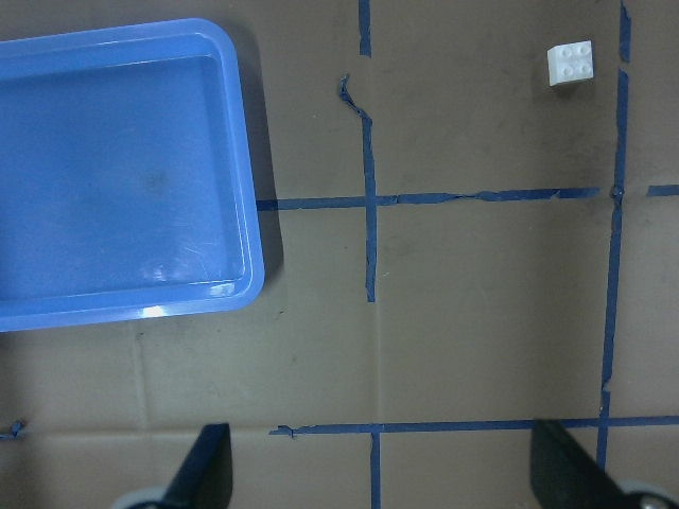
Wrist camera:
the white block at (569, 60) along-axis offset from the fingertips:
29.0 cm
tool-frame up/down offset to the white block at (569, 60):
up: 20.3 cm
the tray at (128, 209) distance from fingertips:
40.9 cm
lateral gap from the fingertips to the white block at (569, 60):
right: 18.7 cm
